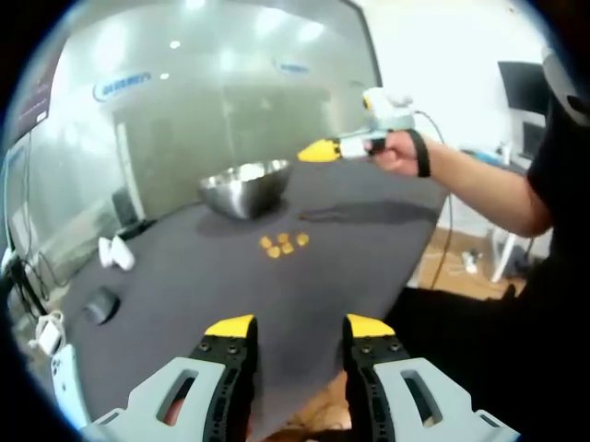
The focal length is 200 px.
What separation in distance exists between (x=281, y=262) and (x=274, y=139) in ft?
2.47

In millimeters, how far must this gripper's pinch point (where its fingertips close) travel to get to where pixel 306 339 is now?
44

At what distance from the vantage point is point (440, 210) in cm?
30.3

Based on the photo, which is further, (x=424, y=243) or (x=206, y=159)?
(x=206, y=159)

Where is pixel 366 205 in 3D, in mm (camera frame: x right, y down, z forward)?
(127, -36, 360)

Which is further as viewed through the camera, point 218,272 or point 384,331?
point 218,272

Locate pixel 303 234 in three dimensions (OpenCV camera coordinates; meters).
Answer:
(0.005, 0.014, 0.286)

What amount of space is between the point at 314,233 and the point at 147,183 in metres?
0.65

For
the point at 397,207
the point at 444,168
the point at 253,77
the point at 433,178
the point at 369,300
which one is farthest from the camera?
the point at 253,77

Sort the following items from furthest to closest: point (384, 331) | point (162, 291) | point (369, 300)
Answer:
point (162, 291), point (369, 300), point (384, 331)

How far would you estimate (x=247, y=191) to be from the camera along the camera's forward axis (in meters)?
0.31

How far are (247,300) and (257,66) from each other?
940mm

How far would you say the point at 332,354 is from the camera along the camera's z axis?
0.12m

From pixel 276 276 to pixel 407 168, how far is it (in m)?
0.25

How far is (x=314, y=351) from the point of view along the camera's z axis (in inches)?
4.96

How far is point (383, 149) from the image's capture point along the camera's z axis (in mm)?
254

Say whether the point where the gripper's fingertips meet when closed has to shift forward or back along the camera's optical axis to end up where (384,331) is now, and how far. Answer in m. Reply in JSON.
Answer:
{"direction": "back", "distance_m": 0.043}

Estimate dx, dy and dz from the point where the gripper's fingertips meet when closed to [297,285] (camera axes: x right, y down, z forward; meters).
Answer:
(-0.001, 0.013, 0.073)

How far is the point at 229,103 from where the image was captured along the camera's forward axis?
2.136ft

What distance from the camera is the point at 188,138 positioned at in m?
0.60

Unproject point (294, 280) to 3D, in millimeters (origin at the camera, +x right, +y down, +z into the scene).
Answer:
(-6, 60, 206)

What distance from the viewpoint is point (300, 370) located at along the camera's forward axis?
112 mm

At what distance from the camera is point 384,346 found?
6.9cm

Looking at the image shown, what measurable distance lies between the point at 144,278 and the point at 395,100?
18.37 inches

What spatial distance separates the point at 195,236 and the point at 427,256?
4.814 ft

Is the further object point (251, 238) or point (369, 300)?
point (251, 238)

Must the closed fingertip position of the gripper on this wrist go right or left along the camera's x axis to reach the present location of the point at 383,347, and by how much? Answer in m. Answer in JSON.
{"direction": "right", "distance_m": 0.039}
